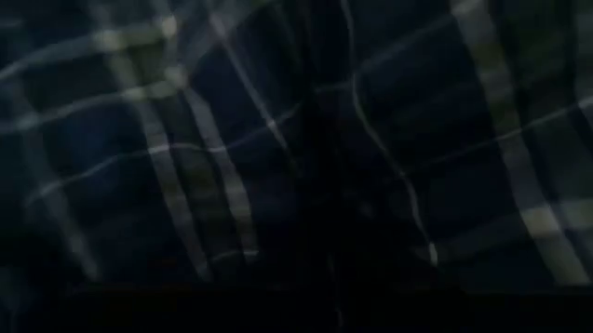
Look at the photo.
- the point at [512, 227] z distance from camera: 10.5 cm
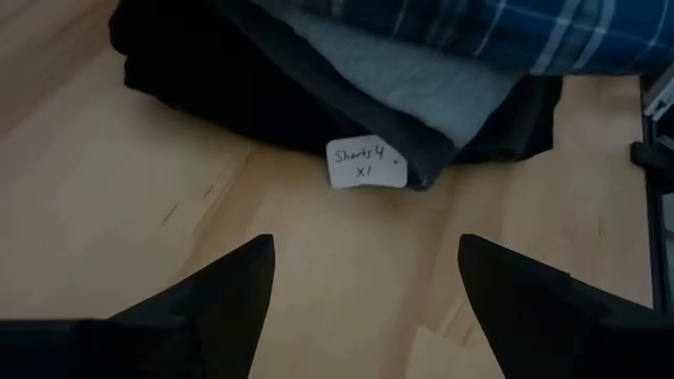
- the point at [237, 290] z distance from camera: 7.6 cm
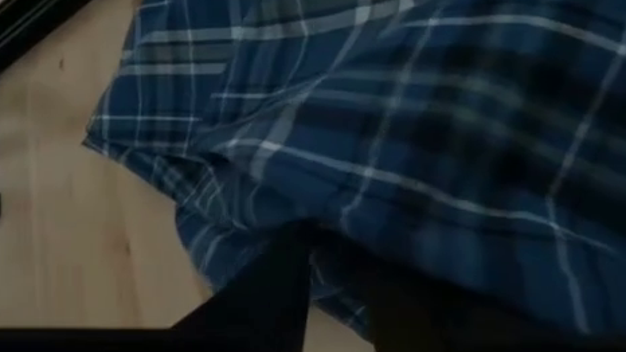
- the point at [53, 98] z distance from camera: 39.1 cm
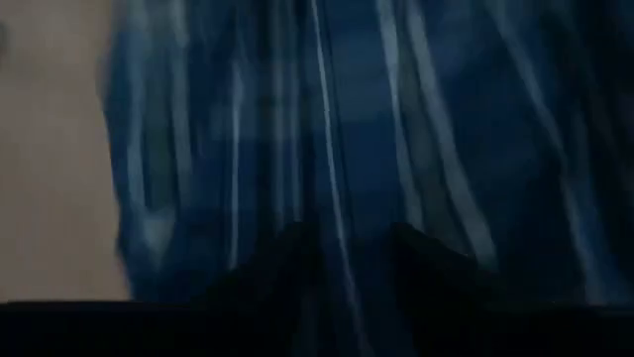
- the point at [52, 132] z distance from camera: 21.7 cm
